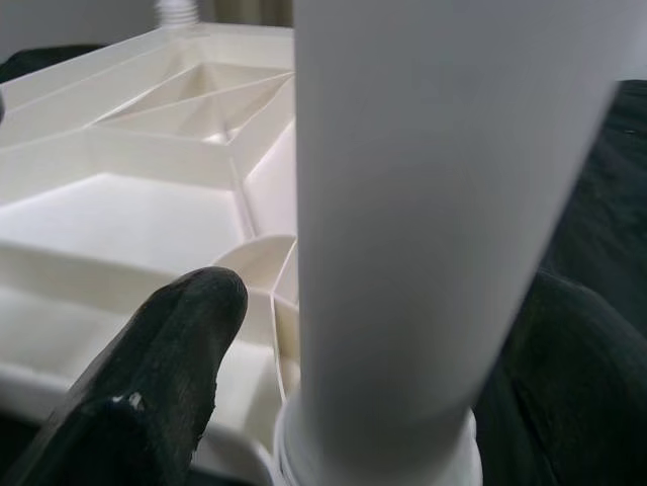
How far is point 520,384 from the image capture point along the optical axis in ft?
0.255

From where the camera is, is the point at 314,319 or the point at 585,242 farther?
the point at 585,242

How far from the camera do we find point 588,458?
6.3 centimetres

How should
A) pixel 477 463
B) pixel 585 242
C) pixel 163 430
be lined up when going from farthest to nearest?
pixel 585 242 → pixel 477 463 → pixel 163 430

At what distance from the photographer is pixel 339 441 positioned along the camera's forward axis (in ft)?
0.233

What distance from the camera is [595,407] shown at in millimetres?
64

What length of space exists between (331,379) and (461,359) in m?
0.020

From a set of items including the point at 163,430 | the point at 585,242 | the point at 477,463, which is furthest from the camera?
the point at 585,242

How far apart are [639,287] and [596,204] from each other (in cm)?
7.0

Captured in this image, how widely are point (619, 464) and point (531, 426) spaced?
0.120 ft

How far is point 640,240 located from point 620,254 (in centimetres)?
2.0

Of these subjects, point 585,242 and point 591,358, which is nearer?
point 591,358

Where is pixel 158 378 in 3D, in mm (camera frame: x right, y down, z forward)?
(-25, 21, 62)

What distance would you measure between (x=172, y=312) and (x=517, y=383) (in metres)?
0.067

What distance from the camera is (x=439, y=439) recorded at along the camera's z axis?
69 millimetres

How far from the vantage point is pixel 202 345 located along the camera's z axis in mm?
73

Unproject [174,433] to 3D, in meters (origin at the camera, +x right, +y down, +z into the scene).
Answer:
(-0.023, 0.030, 0.061)

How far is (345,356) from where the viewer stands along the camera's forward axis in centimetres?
6.2

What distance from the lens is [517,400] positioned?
0.096 metres

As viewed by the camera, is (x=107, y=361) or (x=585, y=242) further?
(x=585, y=242)

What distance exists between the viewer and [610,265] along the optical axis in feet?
0.651

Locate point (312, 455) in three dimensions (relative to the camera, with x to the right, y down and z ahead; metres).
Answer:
(-0.002, 0.041, 0.078)
